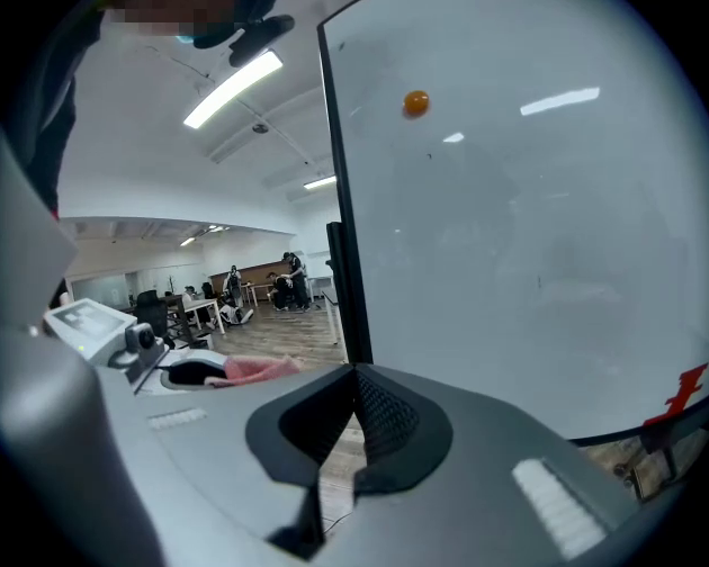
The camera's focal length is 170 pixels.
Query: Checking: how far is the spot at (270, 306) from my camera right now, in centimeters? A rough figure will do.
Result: Its depth is about 462 cm.
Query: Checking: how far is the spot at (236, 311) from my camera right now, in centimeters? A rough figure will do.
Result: Its depth is about 344 cm.
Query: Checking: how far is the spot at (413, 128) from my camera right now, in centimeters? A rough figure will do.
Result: Its depth is about 16 cm.
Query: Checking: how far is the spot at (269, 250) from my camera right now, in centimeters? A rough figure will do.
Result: Its depth is about 463 cm.
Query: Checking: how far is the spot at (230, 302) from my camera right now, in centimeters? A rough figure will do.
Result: Its depth is about 378 cm.
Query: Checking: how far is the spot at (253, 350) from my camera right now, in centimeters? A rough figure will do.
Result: Its depth is about 232 cm.
